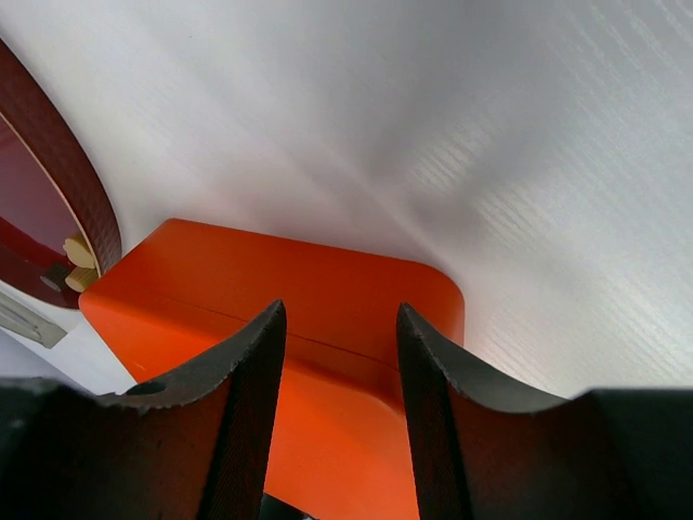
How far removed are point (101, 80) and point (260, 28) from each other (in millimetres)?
97

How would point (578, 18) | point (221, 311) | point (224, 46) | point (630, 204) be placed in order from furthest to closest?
1. point (221, 311)
2. point (224, 46)
3. point (630, 204)
4. point (578, 18)

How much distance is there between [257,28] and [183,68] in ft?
0.14

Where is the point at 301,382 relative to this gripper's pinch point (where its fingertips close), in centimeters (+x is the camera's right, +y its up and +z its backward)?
(-1.4, -2.7, -0.5)

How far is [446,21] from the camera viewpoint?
11.4cm

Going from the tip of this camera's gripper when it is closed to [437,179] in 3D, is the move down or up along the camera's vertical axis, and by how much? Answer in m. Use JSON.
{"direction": "up", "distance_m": 0.046}

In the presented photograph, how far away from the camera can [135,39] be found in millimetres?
165

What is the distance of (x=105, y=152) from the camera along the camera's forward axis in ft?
0.74

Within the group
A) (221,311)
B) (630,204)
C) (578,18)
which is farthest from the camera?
(221,311)

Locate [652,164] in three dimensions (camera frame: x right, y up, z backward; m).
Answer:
(0.084, 0.026, -0.116)

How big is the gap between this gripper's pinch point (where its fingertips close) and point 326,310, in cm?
1.9

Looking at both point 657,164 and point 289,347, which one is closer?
point 657,164

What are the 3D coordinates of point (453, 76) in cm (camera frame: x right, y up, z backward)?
(3.1, 5.3, -12.3)

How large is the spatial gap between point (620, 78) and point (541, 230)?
5.2 centimetres

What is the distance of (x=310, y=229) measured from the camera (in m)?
0.20

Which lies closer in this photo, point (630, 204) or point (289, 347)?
point (630, 204)

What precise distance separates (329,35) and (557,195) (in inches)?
3.44

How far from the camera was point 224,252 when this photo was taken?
0.21 m

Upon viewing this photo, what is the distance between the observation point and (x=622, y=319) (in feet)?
0.51

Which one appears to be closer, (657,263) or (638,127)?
(638,127)

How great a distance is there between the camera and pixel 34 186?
28.5cm

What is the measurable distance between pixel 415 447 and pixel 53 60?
0.23m

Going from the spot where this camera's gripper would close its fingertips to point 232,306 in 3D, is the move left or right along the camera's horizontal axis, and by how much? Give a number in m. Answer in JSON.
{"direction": "left", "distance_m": 0.046}

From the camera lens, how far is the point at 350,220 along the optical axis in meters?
0.18

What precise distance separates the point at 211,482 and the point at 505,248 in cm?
12.5

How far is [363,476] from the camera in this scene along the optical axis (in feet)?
0.61

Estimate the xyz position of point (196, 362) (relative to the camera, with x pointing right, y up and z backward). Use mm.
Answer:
(-32, -22, -90)
